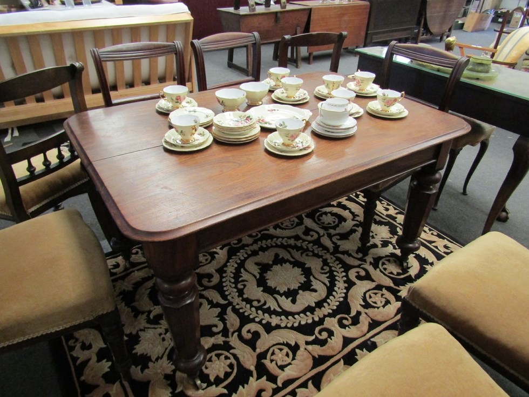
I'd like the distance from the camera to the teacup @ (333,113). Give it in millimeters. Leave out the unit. 1648
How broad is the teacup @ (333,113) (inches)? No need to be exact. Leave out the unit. 4
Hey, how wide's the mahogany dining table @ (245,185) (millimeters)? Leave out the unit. 921
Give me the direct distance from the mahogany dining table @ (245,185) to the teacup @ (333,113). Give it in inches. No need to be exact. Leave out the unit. 19
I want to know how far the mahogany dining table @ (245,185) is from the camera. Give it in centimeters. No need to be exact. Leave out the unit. 140
